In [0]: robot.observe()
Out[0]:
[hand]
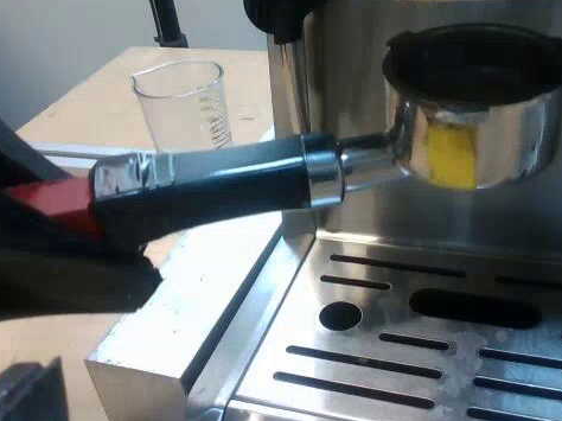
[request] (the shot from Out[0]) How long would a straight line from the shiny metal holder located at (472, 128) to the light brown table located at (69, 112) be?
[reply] roughly 54.5 cm
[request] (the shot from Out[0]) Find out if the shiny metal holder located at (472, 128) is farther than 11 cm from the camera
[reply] Yes
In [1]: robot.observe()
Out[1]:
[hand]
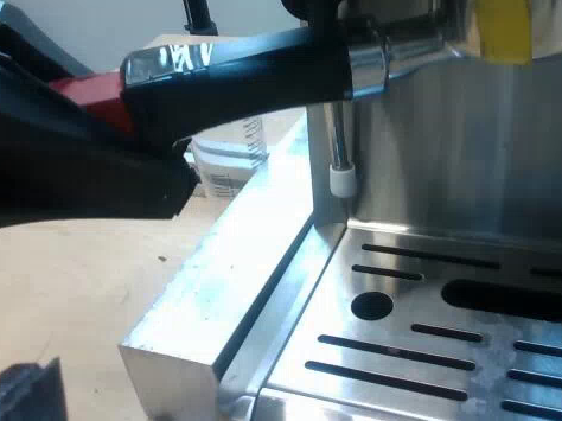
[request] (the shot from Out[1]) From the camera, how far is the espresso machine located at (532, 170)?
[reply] That's 31.4 cm.
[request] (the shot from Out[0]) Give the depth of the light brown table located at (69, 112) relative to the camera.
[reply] It's roughly 69.3 cm from the lens.
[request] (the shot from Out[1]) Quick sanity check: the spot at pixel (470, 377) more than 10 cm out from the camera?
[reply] Yes
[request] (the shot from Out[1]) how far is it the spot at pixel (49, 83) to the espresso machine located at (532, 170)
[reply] ~20.0 cm
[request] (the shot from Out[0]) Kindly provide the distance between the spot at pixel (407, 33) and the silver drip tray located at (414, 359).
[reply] approx 12.9 cm
